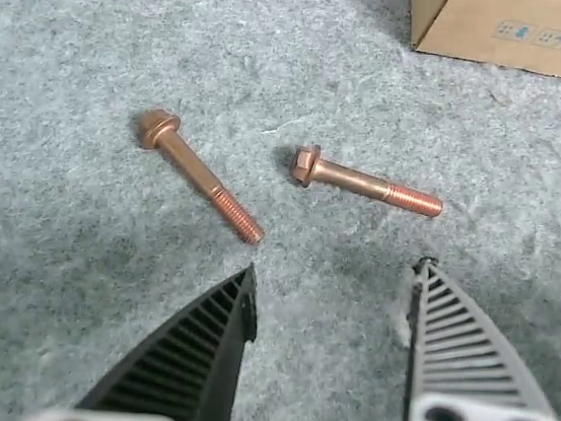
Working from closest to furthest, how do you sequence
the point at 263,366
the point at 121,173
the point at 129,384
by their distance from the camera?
the point at 129,384 < the point at 263,366 < the point at 121,173

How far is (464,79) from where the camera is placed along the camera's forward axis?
0.259 metres

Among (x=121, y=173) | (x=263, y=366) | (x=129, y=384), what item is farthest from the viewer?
(x=121, y=173)

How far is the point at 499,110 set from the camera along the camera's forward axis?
0.254 m

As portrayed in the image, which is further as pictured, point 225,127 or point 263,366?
point 225,127

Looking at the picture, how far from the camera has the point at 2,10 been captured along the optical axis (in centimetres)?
23.7

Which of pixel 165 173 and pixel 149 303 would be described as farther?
pixel 165 173

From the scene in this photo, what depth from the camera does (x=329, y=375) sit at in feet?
0.627

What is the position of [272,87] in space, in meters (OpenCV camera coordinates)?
(-0.004, -0.064, 0.240)

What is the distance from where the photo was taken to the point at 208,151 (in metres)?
0.222

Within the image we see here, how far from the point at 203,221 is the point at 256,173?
35 millimetres

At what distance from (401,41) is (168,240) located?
17.3 centimetres

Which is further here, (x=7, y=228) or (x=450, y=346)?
(x=7, y=228)

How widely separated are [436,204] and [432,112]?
58 millimetres

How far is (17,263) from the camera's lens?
19.1 cm

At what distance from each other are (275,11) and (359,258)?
0.484ft

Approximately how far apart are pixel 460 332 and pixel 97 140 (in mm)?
182

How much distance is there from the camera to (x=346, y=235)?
0.705 ft

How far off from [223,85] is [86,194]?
0.087m

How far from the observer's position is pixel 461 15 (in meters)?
0.229

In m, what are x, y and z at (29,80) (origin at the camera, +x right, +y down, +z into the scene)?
(-0.121, -0.063, 0.224)

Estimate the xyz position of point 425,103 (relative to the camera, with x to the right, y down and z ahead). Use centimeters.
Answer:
(7.9, -5.8, 24.9)

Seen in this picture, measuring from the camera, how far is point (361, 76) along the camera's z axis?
250 millimetres
